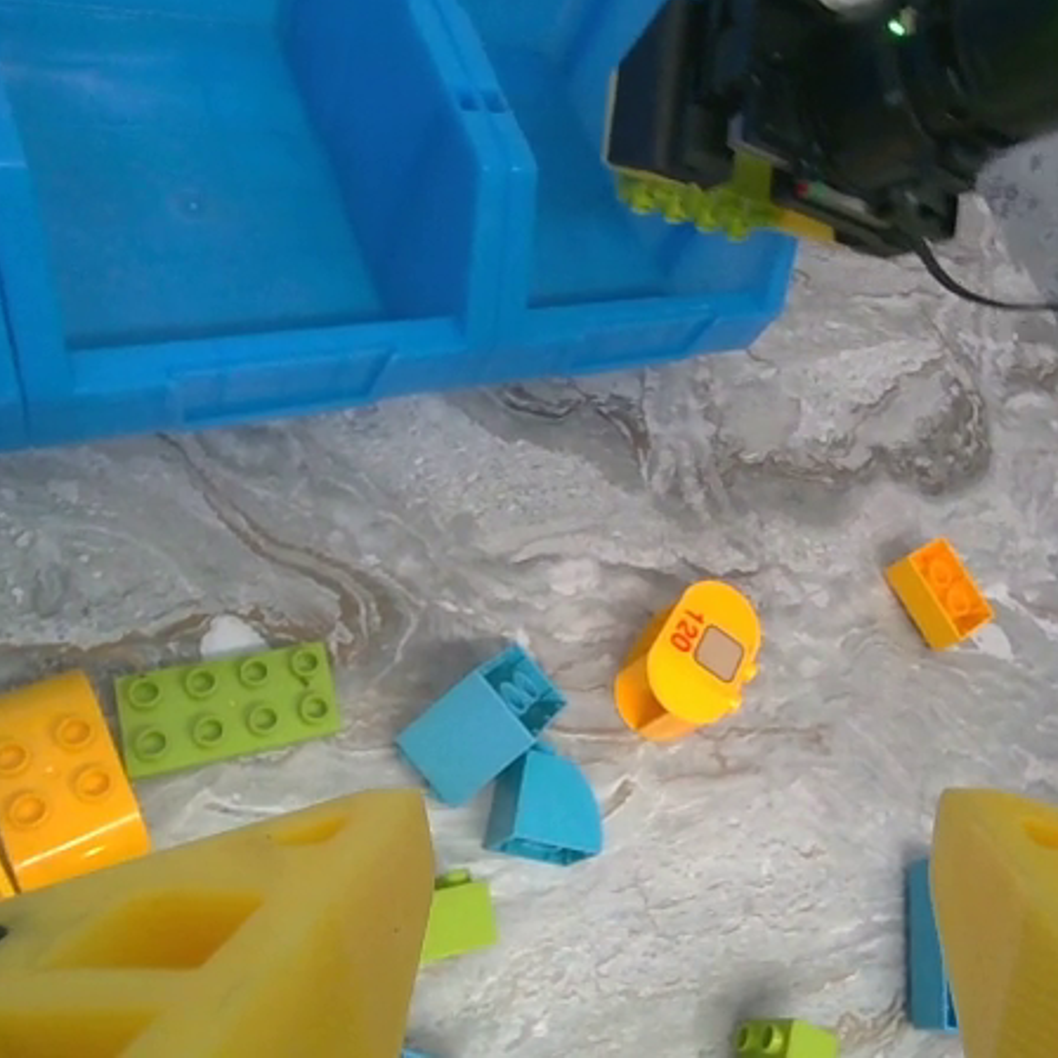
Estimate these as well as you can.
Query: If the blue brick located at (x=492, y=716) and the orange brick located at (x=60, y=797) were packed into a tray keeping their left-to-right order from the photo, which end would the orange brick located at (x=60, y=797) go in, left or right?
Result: left
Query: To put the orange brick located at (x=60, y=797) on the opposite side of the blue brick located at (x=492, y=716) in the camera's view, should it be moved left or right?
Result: right
